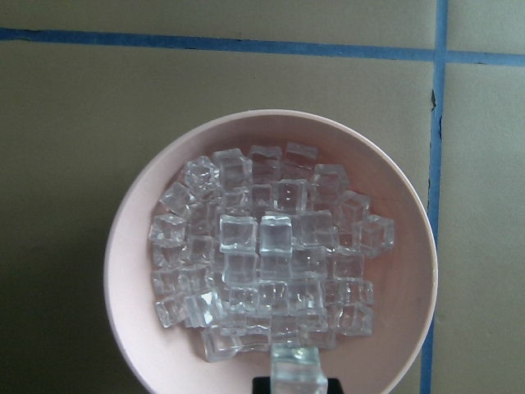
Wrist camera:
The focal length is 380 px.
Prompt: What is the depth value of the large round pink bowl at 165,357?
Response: Approximately 26.1 centimeters

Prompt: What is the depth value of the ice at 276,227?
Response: Approximately 26.7 centimeters

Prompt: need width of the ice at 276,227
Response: Approximately 2.3 centimeters

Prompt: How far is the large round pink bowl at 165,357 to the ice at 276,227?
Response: Approximately 11.7 centimeters

